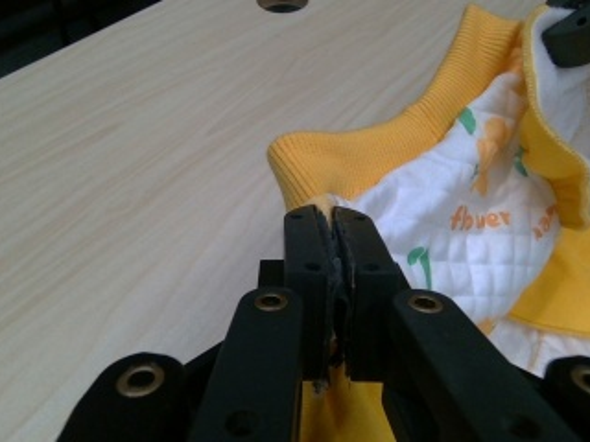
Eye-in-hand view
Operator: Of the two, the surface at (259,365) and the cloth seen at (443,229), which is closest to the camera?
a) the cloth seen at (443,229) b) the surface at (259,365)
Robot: b
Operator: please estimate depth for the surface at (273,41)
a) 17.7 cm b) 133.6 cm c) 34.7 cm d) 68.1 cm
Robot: c
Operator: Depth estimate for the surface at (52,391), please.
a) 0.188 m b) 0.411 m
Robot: a
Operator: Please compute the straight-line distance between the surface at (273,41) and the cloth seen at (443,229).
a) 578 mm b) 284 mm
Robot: b
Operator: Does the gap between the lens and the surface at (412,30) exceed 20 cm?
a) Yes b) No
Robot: a
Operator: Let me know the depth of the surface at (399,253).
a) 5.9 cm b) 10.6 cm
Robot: b
